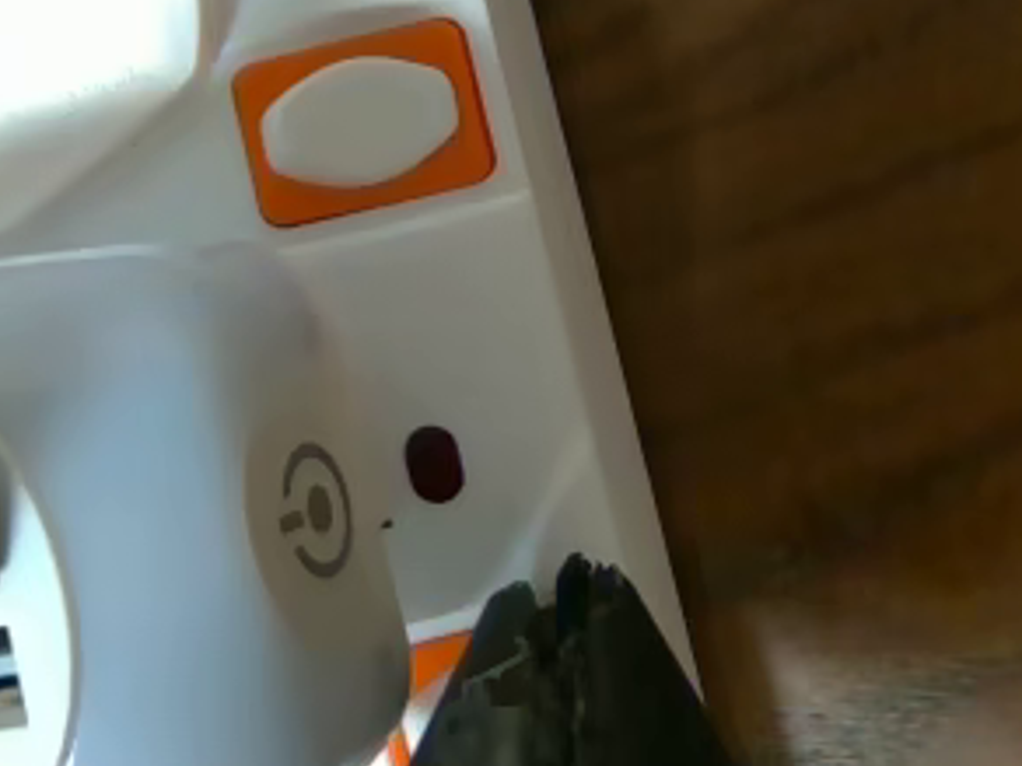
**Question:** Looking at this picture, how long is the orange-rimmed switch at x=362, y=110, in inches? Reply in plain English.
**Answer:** 0.9 in, roughly.

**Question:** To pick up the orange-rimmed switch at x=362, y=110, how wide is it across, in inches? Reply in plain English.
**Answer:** Maybe 0.6 in.

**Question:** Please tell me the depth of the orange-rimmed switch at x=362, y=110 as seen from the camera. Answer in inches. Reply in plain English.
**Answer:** Its depth is about 4.1 in.

